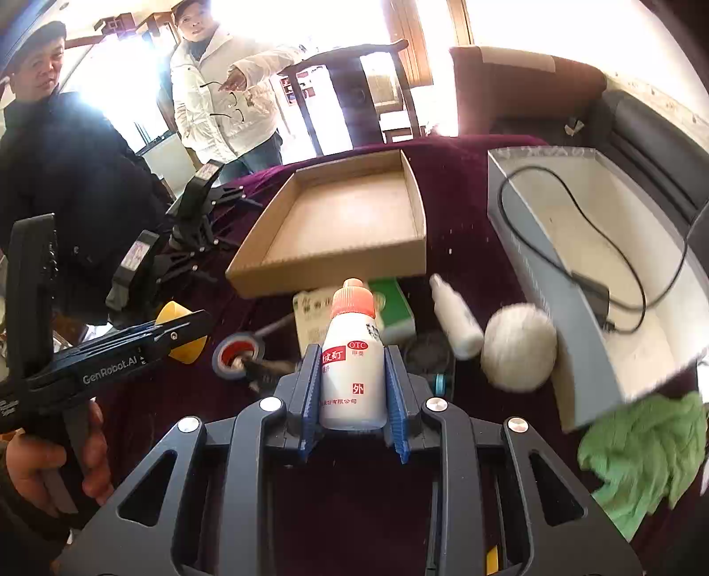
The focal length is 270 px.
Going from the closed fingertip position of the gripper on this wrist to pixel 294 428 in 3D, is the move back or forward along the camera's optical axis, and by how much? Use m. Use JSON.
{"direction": "back", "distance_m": 0.059}

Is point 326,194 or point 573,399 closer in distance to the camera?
point 573,399

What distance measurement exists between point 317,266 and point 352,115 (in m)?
0.836

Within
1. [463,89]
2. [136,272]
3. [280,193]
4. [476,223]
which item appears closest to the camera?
[136,272]

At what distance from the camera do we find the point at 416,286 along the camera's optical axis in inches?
11.57

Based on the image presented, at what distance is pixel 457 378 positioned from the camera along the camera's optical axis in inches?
8.68

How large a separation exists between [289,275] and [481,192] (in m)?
0.314

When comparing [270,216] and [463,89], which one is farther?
[463,89]

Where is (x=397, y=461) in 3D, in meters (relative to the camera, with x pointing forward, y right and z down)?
(0.190, 0.038, 0.143)

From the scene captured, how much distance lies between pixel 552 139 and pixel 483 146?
3.071ft

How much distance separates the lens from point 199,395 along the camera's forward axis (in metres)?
0.275

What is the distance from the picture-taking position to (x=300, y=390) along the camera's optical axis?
0.085 metres

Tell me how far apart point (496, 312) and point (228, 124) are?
3.298ft

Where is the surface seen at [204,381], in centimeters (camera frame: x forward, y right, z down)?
(28.5, -18.0, 11.4)

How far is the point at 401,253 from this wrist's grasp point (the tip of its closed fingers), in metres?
0.129

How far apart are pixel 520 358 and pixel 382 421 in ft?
0.433

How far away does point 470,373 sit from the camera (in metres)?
0.220

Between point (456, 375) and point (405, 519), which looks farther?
point (456, 375)

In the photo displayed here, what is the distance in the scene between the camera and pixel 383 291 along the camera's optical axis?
0.249 meters

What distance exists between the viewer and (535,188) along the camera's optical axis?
28.5 cm

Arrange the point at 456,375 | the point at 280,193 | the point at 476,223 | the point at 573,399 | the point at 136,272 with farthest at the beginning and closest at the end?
1. the point at 280,193
2. the point at 476,223
3. the point at 136,272
4. the point at 456,375
5. the point at 573,399

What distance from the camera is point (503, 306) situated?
0.815ft

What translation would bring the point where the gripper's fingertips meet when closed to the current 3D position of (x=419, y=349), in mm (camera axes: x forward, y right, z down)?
(99, 58, 17)

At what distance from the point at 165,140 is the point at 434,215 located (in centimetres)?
416.5

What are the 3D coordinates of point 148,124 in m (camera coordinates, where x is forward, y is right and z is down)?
(2.655, -3.040, -2.454)

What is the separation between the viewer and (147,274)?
12.15 inches

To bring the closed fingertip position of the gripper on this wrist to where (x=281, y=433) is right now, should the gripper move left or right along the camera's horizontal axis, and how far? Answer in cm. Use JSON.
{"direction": "left", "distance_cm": 2.1}
